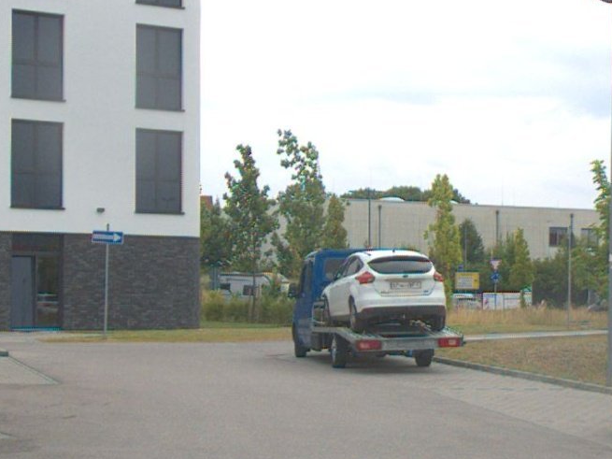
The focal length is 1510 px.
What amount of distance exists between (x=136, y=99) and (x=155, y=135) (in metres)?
1.32

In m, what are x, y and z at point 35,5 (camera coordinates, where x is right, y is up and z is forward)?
(-8.22, 6.53, 46.91)

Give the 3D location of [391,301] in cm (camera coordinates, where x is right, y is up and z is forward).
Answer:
(157, -126, 2756)

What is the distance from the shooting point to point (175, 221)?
49160 mm

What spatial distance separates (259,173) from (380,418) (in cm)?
4272

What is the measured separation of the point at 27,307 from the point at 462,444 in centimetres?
3430

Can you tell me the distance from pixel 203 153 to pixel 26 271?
702 centimetres

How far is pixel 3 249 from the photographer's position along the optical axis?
1811 inches

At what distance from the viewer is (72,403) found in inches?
716

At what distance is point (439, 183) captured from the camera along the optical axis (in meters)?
63.3

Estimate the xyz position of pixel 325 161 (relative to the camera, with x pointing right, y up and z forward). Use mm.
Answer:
(698, 2284, 53336)

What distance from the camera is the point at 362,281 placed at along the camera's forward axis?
27990 millimetres

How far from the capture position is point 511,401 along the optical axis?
2038cm

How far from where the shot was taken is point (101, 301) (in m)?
47.6

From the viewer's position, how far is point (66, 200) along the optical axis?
47.2 meters

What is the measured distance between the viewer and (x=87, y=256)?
4746 centimetres

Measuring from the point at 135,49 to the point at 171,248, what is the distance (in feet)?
20.2
